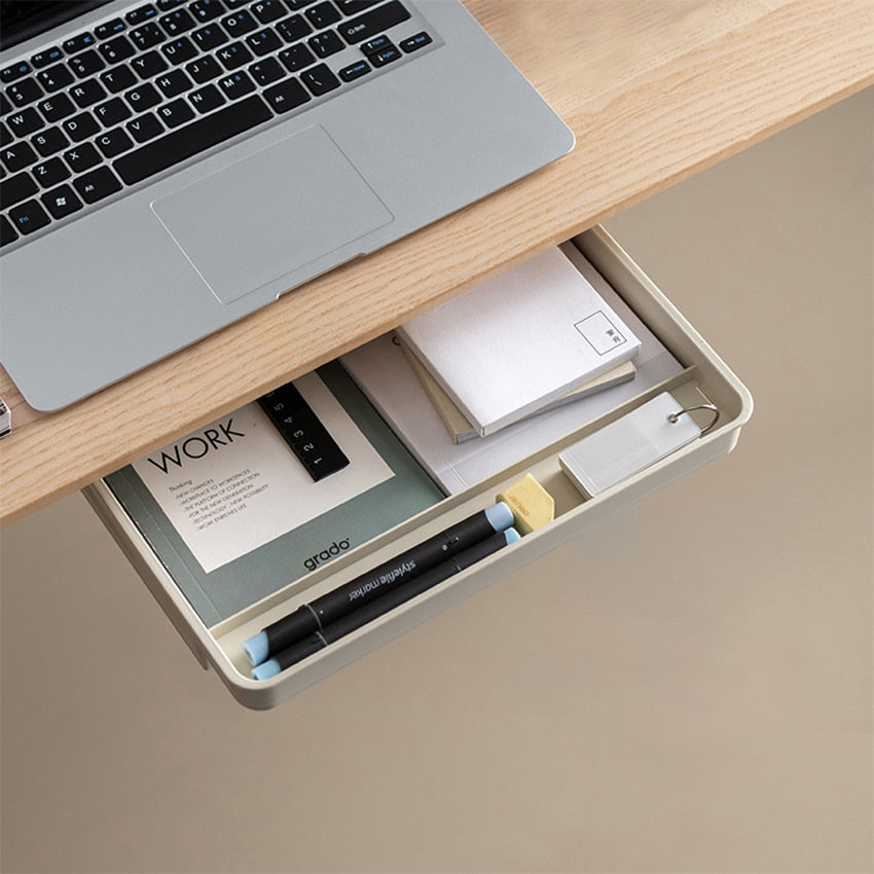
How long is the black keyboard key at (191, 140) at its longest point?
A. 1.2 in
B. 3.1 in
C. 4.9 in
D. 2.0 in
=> B
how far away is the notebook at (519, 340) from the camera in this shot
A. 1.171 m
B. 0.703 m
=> A
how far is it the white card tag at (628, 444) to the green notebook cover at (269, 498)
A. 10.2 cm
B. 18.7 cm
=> B
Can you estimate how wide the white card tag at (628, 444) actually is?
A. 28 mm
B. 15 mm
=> A
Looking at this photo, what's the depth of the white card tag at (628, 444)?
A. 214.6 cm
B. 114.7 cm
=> B
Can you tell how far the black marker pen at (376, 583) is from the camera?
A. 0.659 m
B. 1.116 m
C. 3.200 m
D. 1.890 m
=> B
